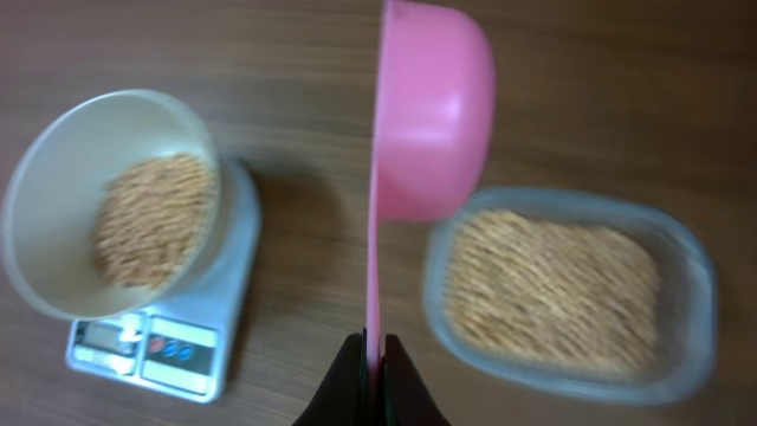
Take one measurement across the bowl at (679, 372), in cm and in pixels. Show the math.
Actual span ≈ 12.3 cm
Edges: (555, 392), (592, 195)
Span in the image = sqrt((592 - 555)^2 + (392 - 195)^2) = 200 px
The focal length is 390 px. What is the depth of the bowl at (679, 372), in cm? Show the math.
Distance from the camera = focal length * actual span / span in the image = 390 * 12.3 / 200 = 24.0 cm
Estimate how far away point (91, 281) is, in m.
0.300
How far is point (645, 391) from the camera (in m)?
0.217
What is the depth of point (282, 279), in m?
0.340
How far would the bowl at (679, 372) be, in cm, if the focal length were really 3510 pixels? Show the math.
Distance from the camera = focal length * actual span / span in the image = 3510 * 12.3 / 200 = 215.9 cm
